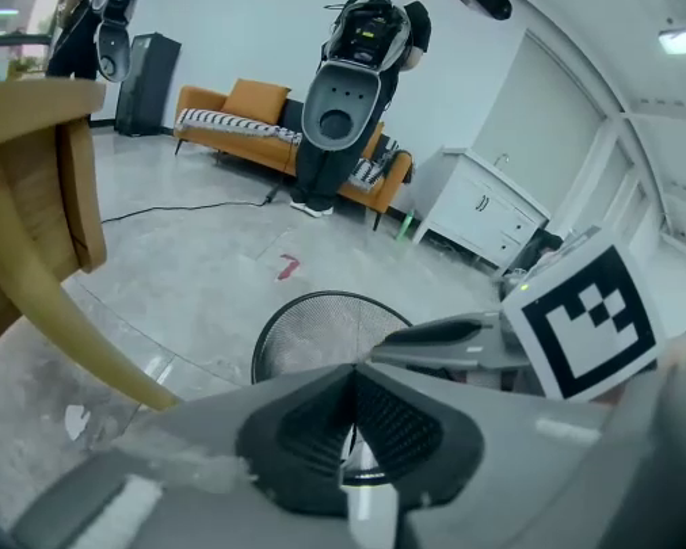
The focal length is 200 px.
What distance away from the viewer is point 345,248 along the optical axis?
96.5 cm

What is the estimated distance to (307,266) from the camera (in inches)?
29.42

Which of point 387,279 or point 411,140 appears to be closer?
point 387,279

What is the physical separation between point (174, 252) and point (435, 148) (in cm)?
190.0

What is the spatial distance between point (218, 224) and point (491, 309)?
1.51m

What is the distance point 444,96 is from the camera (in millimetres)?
1215

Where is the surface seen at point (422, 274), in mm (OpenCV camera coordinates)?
(438, 3, 1081)

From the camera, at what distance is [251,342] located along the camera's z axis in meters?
0.44

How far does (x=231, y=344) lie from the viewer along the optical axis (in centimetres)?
41.4

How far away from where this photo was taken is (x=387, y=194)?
1.14 m

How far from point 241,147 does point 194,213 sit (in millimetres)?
643

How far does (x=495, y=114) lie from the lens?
1236mm

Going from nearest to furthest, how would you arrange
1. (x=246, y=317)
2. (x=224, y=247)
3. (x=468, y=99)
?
(x=246, y=317)
(x=224, y=247)
(x=468, y=99)

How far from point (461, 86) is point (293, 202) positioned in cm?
169.2

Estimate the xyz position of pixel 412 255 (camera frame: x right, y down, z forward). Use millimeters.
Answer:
(445, -119, 1253)

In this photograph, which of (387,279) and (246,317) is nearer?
(246,317)

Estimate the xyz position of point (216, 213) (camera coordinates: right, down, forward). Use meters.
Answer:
(-0.549, -0.257, 0.780)

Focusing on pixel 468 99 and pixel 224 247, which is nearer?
pixel 224 247

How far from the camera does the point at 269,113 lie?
49.17 inches

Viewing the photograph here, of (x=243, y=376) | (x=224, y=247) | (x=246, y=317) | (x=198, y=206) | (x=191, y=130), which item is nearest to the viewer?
(x=243, y=376)

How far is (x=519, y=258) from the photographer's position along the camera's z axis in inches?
68.14

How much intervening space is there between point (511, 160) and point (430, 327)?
2296mm

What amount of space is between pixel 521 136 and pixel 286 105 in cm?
215.5
